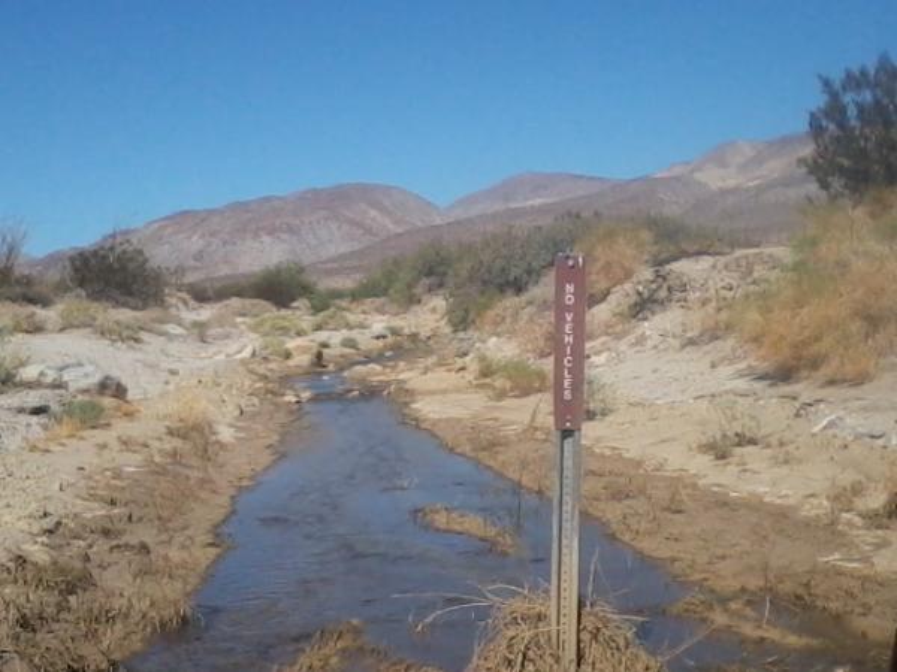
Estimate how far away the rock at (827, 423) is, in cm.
1234.0
